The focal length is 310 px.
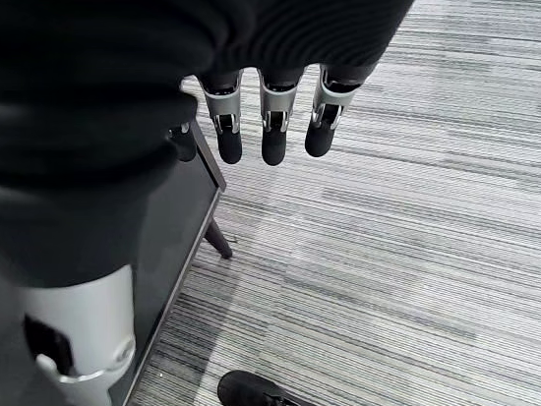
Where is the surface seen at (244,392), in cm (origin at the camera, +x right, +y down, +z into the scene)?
(-4.1, 30.2, 46.8)

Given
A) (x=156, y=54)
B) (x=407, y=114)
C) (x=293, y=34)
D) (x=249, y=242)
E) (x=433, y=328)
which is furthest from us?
(x=407, y=114)

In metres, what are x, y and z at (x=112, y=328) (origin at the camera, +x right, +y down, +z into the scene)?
(-0.040, 0.032, 0.074)

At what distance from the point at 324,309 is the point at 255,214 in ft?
0.799

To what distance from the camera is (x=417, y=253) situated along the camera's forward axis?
596mm

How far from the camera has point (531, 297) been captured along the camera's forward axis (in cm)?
53.9

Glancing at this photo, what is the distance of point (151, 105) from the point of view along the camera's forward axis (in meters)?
0.055

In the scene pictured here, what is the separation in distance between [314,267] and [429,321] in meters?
0.212

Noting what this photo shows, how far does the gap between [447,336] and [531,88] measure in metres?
0.588

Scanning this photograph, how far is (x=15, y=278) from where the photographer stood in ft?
0.186

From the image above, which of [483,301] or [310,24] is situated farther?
[483,301]

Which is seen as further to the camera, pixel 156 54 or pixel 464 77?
pixel 464 77

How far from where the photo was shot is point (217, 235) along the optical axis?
0.544m

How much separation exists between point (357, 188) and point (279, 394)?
1.402 ft

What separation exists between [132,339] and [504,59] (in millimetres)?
985

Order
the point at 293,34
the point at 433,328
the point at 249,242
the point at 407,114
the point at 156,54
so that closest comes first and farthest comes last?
1. the point at 156,54
2. the point at 293,34
3. the point at 433,328
4. the point at 249,242
5. the point at 407,114

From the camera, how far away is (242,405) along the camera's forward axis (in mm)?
461

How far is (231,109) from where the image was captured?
6.37 inches

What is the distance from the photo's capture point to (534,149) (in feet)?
2.195

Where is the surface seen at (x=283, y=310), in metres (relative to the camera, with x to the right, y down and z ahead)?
(0.025, 0.202, 0.570)

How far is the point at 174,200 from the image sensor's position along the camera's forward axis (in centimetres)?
31.5

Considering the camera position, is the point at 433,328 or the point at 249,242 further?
the point at 249,242

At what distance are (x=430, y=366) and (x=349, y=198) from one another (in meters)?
0.334
